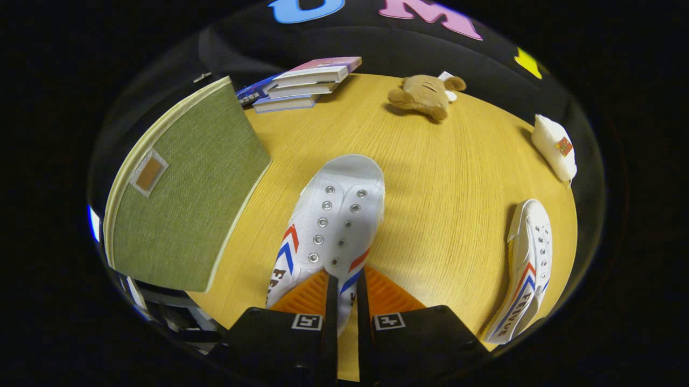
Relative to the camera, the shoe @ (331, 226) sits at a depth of 5.5 inches.
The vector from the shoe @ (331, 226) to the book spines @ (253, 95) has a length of 18.0 inches.
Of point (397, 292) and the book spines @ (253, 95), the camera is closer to point (397, 292).
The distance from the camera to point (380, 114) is 11.8 inches.
